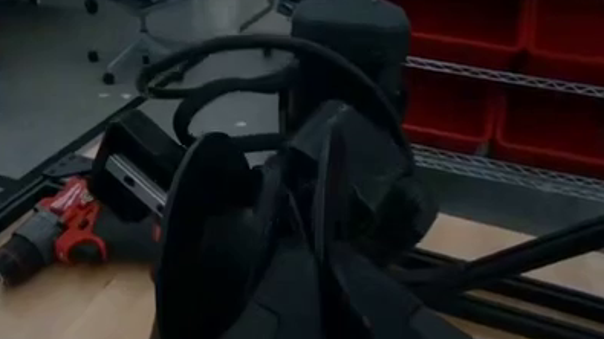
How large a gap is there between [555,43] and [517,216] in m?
0.617

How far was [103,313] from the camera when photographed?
1.631 feet

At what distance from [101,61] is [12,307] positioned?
2.797 metres

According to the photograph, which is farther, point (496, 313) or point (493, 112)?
point (493, 112)

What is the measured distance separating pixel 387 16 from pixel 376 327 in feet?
0.737

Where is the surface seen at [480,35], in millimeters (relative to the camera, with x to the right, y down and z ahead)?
(616, -462, 1743)

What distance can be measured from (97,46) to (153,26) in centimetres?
39.2

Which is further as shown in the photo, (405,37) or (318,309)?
(405,37)

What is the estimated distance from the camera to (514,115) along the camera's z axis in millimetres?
1860

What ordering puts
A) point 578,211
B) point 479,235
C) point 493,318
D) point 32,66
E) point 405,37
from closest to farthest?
point 405,37 < point 493,318 < point 479,235 < point 578,211 < point 32,66

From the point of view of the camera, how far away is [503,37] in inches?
68.26

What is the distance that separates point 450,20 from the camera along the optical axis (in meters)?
1.783

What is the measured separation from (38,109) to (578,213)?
8.067 ft

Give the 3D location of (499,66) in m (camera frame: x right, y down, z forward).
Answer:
(0.666, -0.349, 1.710)

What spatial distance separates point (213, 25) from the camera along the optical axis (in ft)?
11.605

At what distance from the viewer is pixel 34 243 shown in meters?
0.513

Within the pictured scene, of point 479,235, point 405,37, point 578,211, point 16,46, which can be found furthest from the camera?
point 16,46

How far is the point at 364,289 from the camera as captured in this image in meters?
0.081

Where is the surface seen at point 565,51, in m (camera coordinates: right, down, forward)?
(0.872, -0.393, 1.683)

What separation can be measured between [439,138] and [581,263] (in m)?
1.262

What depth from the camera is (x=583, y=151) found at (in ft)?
5.878

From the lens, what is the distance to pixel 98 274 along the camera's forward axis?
54.1cm

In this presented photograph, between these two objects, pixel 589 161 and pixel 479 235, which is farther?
pixel 589 161
